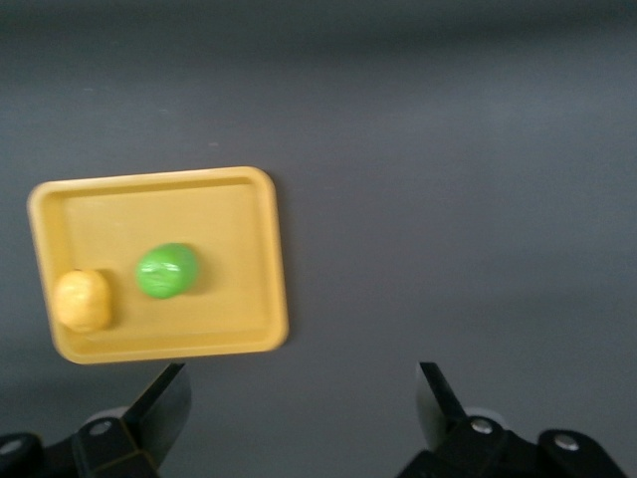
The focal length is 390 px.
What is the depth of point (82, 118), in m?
0.532
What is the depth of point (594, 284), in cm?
58.2
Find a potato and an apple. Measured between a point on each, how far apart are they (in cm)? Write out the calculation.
Potato: at (83, 301), depth ≈ 52.0 cm
Apple: at (166, 271), depth ≈ 51.1 cm
Offset in the image plane ≈ 12.6 cm
Depth offset = 52.0 - 51.1 = 0.9 cm
Straight-line distance = √(offset in the image plane² + depth offset²) = √(12.6² + 0.9²) = 12.6 cm
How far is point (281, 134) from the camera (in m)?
0.540
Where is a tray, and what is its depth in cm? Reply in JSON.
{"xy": [229, 229], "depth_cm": 55.9}
